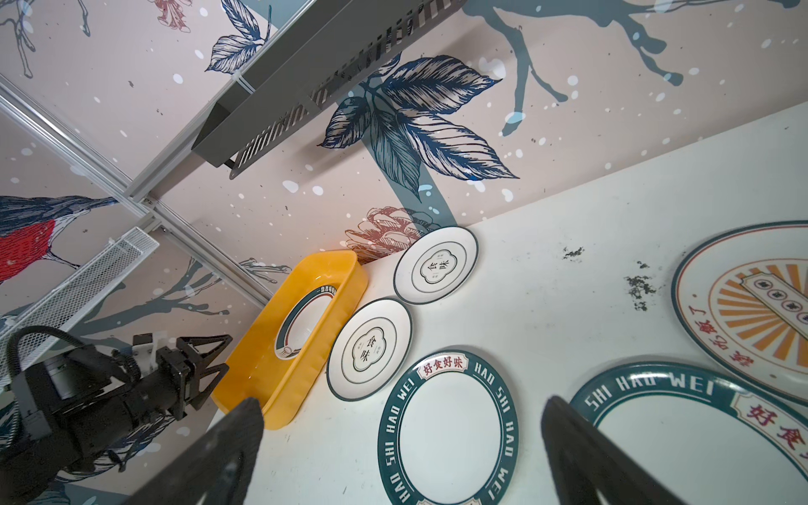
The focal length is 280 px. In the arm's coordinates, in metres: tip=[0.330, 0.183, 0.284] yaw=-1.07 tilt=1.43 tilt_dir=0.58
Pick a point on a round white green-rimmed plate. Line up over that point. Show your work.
Round white green-rimmed plate: pixel (719, 279)
Spot straight below the gripper: below the image
Error right in the image ≈ 0.229 m
Error up in the image ≈ 0.169 m
Image right, in the arm's axes = (cos(yaw), sin(yaw)) = (cos(-1.07), sin(-1.07)) = (0.480, -0.877)
Image up, in the arm's axes = (-sin(yaw), cos(yaw)) = (0.877, 0.480)
Move = error right × image right + error up × image up = 0.229 × (0.480, -0.877) + 0.169 × (0.877, 0.480) = (0.258, -0.120) m
New position = tip + move = (0.330, 0.183) + (0.258, -0.120) = (0.588, 0.063) m
Length of the move = √(0.258² + (-0.120)²) = 0.285 m
Lined up before moving (within 0.02 m)? 0.285 ≥ 0.02, so no
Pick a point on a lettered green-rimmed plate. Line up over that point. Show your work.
Lettered green-rimmed plate: pixel (447, 426)
Spot straight below the gripper: below the image
Error right in the image ≈ -0.097 m
Error up in the image ≈ 0.115 m
Image right, in the arm's axes = (cos(yaw), sin(yaw)) = (cos(-1.07), sin(-1.07)) = (0.480, -0.877)
Image up, in the arm's axes = (-sin(yaw), cos(yaw)) = (0.877, 0.480)
Move = error right × image right + error up × image up = -0.097 × (0.480, -0.877) + 0.115 × (0.877, 0.480) = (0.054, 0.140) m
New position = tip + move = (0.330, 0.183) + (0.054, 0.140) = (0.384, 0.323) m
Length of the move = √(0.054² + 0.140²) = 0.150 m
Lined up before moving (within 0.02 m)? 0.150 ≥ 0.02, so no
